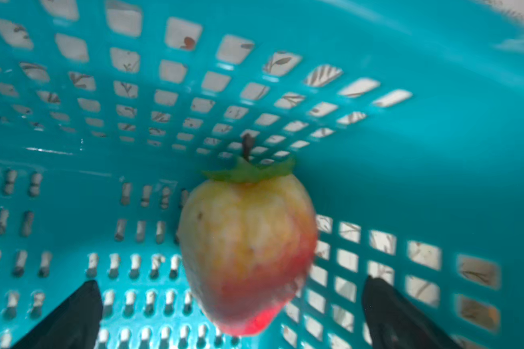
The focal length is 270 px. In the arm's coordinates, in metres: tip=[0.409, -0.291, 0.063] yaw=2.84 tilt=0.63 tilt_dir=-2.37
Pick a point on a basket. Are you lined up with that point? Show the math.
Basket: pixel (439, 112)
Where the gripper would land, going straight down: (196, 250)
Error right in the image ≈ 0.038 m
Error up in the image ≈ 0.056 m
Image right, in the arm's axes = (cos(yaw), sin(yaw)) = (cos(2.84), sin(2.84)) = (-0.955, 0.297)
Image up, in the arm's axes = (-sin(yaw), cos(yaw)) = (-0.297, -0.955)
Move = error right * image right + error up * image up = 0.038 * (-0.955, 0.297) + 0.056 * (-0.297, -0.955) = (-0.053, -0.042) m
New position = tip + move = (0.409, -0.291) + (-0.053, -0.042) = (0.356, -0.333) m
Distance to move = sqrt((-0.053)^2 + (-0.042)^2) = 0.068 m
Lined up (within 0.02 m)? 0.068 >= 0.02, so no
